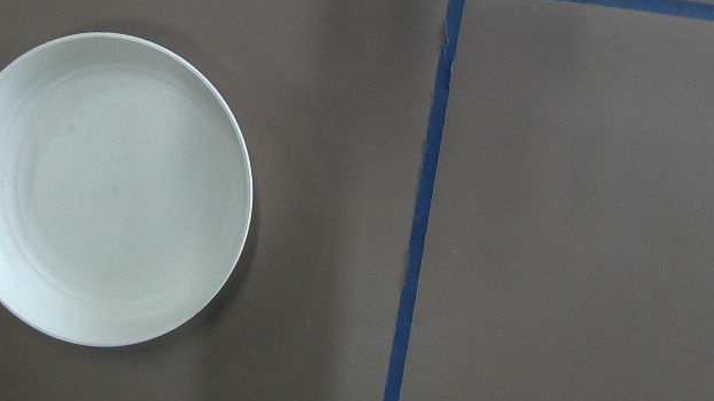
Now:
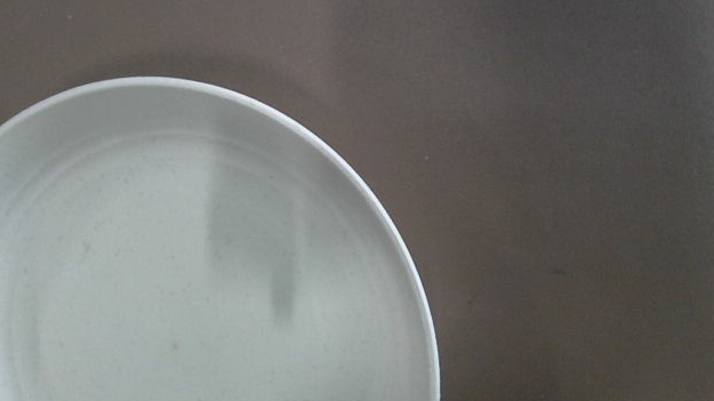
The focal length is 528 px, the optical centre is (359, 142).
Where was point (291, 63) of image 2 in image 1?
[206, 39]
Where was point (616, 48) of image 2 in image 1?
[379, 61]
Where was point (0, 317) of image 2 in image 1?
[13, 159]
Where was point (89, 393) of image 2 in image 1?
[60, 211]
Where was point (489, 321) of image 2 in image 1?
[293, 198]
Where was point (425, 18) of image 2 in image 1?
[283, 27]
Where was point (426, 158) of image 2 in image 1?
[273, 104]
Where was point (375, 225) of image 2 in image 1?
[235, 134]
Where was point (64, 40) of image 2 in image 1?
[74, 3]
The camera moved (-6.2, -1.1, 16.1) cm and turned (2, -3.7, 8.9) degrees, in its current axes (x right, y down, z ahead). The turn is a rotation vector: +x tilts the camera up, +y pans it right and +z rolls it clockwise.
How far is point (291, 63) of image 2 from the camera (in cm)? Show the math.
In image 1: (206, 39)
Lens distortion: small
Corrected for the turn = (206, 39) rotated by (-2, 3.7, -8.9) degrees = (231, 81)
Shift in x = 231 − 291 = -60 px
Pixels from centre = 231 − 359 = -128 px
Depth = (focal length × move right − pixels from centre × move ahead) / shift = (528 × (-6.2) − (-128) × 16.1) / (-60) = (-3273.6 − (-2060.8)) / (-60) = -1212.8 / (-60) = 20.2 cm
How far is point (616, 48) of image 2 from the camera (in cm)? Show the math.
In image 1: (379, 61)
Lens distortion: small
Corrected for the turn = (379, 61) rotated by (-2, 3.7, -8.9) degrees = (402, 75)
Shift in x = 402 − 616 = -214 px
Pixels from centre = 402 − 359 = 43 px
Depth = (focal length × move right − pixels from centre × move ahead) / shift = (528 × (-6.2) − 43 × 16.1) / (-214) = (-3273.6 − 692.3) / (-214) = -3965.9 / (-214) = 18.5 cm
